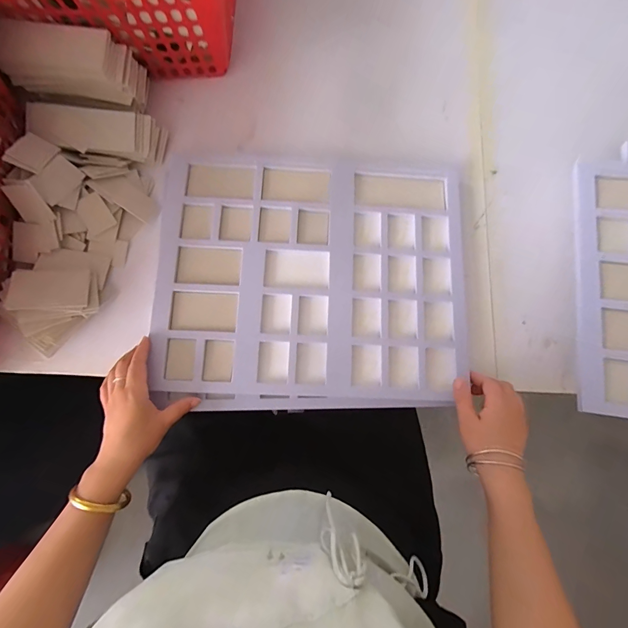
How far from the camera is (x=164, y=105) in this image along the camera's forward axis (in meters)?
0.534

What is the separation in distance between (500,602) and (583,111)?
685mm

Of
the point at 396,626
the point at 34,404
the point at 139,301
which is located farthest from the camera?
the point at 34,404

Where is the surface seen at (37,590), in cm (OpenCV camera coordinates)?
(-27.2, 27.2, 33.9)

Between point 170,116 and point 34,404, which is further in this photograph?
point 34,404

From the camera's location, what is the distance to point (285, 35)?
0.552m

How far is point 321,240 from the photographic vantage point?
497 millimetres

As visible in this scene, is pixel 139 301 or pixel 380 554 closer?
pixel 380 554

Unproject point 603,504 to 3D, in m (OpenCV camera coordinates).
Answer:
(0.946, 0.623, 1.128)

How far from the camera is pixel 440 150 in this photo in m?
0.558

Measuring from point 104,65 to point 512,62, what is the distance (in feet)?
2.010

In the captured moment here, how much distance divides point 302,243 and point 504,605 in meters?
0.462

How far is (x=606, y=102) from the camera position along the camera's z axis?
21.04 inches

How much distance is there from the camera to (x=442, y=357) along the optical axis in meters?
0.463

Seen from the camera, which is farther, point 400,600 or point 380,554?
point 380,554

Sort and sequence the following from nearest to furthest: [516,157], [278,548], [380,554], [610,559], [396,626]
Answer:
[396,626] < [278,548] < [380,554] < [516,157] < [610,559]

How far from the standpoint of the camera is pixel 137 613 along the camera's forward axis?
9.33 inches

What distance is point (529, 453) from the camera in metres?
1.233

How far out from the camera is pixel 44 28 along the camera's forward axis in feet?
1.430

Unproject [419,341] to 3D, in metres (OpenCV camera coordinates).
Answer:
(0.144, 0.038, 0.471)

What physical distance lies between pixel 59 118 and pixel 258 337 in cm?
42.0

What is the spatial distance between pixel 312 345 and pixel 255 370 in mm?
82

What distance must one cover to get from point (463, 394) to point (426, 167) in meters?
0.344
